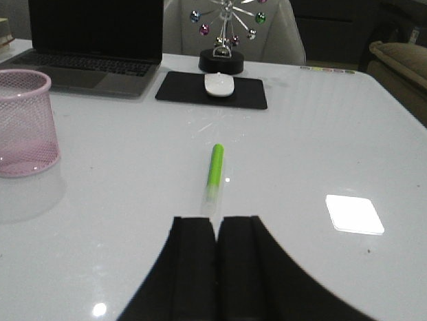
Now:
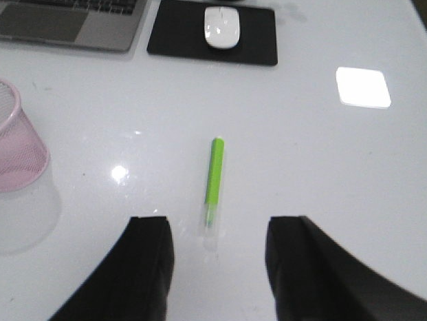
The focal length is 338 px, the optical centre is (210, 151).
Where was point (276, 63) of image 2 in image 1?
[266, 108]
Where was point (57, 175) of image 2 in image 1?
[65, 169]
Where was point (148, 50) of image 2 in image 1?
[156, 97]
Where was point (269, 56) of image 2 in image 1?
[259, 104]
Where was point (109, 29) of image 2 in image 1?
[124, 83]
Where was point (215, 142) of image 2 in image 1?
[216, 146]
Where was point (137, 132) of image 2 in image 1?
[143, 144]
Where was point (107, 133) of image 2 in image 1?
[115, 144]
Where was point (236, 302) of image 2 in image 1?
hidden
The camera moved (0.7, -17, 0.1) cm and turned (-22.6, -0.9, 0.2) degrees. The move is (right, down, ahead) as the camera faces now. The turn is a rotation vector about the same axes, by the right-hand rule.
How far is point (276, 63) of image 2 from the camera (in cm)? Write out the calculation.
Match in image 1: (266, 108)
Lens distortion: small
With the camera's turn undone = (266, 108) rotated by (22.6, 0.9, -0.2) degrees = (280, -44)
Shift in y = -44 − 63 = -107 px
Pixels from centre = -44 − 151 = -195 px
Depth = (focal length × move down − pixels from centre × move ahead) / shift = (338 × (-17) − (-195) × 0.1) / (-107) = (-5746 − (-19.5)) / (-107) = -5726.5 / (-107) = 53.5 cm
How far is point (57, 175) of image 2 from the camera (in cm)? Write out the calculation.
Match in image 1: (65, 169)
Lens distortion: small
With the camera's turn undone = (65, 169) rotated by (22.6, 0.9, -0.2) degrees = (63, 32)
Shift in y = 32 − 175 = -143 px
Pixels from centre = 32 − 151 = -119 px
Depth = (focal length × move down − pixels from centre × move ahead) / shift = (338 × (-17) − (-119) × 0.1) / (-143) = (-5746 − (-11.9)) / (-143) = -5734.1 / (-143) = 40.1 cm
